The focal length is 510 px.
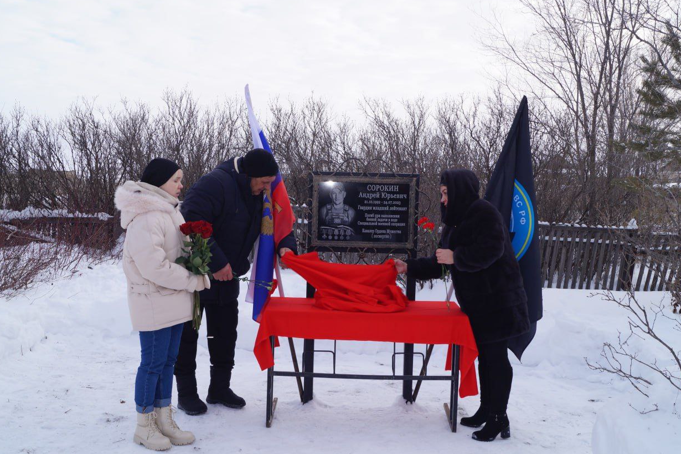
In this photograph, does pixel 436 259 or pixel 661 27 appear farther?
pixel 661 27

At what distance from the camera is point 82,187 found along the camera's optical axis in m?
15.3

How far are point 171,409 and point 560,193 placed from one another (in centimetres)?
1044

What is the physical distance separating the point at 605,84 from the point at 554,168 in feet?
21.1

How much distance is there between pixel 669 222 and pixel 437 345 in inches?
158

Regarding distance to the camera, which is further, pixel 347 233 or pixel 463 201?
pixel 347 233

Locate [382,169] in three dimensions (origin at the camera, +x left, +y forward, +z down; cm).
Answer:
(-93, 1134, -127)

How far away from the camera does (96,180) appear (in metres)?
15.1

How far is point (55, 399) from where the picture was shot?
455cm

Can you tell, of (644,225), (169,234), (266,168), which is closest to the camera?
(169,234)

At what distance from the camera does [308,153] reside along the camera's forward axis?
15455 millimetres

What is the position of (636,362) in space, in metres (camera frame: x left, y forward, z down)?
(-3.11, 5.39, 1.42)

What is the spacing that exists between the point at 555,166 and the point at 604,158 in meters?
2.65

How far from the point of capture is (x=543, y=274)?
10.9m

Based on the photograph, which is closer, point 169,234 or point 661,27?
point 169,234

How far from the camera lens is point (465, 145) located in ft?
40.2

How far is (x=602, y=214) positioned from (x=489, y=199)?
20.1 feet

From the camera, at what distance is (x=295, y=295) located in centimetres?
804

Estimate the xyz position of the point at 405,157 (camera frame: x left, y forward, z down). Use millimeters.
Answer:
(-1503, 12008, -1626)

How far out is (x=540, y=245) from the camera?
36.3 ft

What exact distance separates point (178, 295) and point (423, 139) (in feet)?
37.0

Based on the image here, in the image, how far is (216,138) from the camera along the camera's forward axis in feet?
52.3

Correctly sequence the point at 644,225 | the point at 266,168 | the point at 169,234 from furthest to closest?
the point at 644,225 → the point at 266,168 → the point at 169,234
